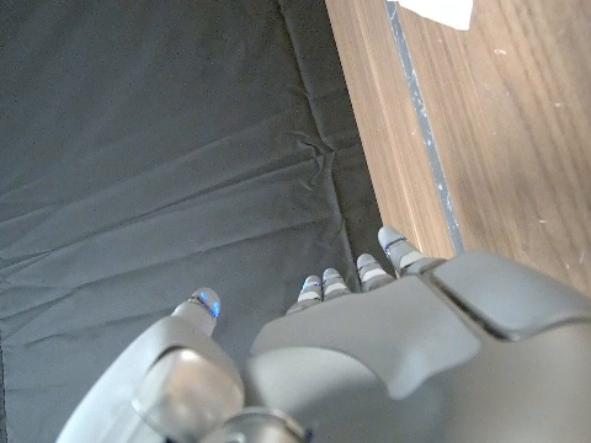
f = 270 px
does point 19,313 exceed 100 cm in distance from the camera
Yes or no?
No
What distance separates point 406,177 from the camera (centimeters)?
32.1 cm
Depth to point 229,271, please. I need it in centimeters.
52.4 cm
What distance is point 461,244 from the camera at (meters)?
0.231 m
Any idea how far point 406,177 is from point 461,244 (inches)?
4.4 in
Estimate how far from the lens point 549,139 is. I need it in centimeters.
12.6 cm
